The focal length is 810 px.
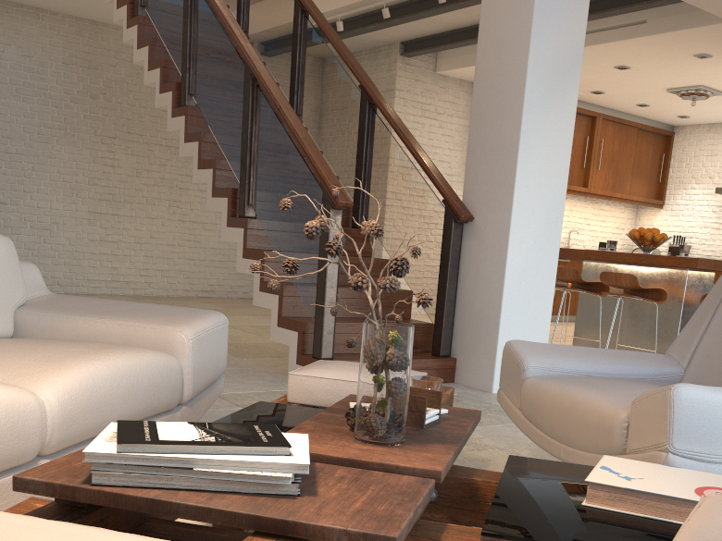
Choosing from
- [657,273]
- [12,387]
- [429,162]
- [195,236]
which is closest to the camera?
[12,387]

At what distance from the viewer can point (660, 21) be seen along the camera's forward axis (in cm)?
736

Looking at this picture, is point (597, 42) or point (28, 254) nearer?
point (597, 42)

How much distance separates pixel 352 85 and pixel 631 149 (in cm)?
650

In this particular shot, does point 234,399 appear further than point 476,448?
Yes

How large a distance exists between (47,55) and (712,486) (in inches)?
342

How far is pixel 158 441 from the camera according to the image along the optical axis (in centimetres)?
143

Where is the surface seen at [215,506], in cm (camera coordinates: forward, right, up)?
(132, -25, -39)

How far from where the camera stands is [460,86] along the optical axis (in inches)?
397

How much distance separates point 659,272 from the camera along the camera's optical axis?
6315 millimetres

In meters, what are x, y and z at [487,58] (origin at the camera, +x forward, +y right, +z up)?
(5.02, 0.75, 1.23)

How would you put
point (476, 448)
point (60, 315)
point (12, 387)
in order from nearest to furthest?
point (12, 387) → point (60, 315) → point (476, 448)

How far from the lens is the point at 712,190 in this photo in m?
11.3

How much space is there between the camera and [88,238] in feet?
30.3

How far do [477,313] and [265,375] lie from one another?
1348mm

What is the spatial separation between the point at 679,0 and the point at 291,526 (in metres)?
6.54

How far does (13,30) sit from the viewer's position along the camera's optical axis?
8.73 m

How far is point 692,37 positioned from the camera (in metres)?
7.35

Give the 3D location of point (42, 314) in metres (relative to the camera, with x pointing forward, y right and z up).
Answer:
(3.05, -1.18, -0.17)

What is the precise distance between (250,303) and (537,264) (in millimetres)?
5308

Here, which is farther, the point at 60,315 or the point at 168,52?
the point at 168,52

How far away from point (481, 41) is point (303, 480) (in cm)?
406

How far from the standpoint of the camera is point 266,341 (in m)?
6.38
